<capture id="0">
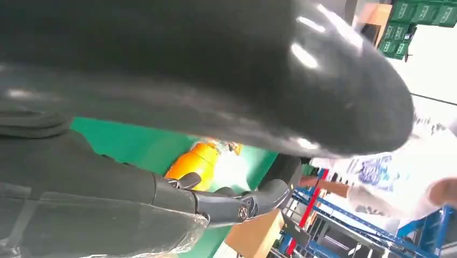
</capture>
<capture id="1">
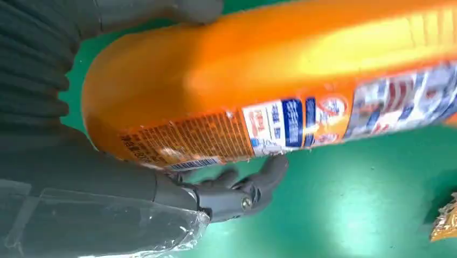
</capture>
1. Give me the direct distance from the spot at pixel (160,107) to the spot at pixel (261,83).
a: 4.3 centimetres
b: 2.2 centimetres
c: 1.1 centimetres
a
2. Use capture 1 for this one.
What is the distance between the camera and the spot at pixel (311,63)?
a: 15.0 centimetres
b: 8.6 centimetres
b
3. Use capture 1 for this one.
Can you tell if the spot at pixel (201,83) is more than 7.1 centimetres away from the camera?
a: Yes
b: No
a
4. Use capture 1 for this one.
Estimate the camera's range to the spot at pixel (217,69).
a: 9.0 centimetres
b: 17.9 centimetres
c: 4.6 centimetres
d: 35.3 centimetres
a
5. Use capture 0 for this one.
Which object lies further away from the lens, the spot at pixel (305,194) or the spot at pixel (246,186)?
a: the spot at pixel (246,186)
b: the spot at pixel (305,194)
b
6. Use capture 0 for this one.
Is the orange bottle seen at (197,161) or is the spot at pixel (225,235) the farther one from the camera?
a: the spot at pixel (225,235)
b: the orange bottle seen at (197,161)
a
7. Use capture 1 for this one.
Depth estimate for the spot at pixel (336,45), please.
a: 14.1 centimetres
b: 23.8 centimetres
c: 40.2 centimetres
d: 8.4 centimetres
d
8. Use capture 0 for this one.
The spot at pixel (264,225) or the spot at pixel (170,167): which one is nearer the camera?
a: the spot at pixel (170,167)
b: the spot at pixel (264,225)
a
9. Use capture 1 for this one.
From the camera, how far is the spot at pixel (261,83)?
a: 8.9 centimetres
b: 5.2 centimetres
a
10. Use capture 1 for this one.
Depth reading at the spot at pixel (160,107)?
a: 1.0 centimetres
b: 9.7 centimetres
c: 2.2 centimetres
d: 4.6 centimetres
b
